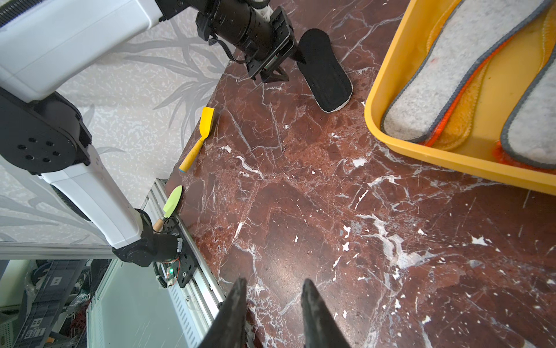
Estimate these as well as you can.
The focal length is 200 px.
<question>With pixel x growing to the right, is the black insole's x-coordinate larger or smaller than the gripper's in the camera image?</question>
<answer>larger</answer>
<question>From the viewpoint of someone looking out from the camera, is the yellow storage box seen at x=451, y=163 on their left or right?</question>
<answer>right</answer>
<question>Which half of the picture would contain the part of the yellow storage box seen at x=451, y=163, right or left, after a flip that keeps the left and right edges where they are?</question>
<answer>right</answer>
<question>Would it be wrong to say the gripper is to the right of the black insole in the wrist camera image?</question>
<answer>yes</answer>
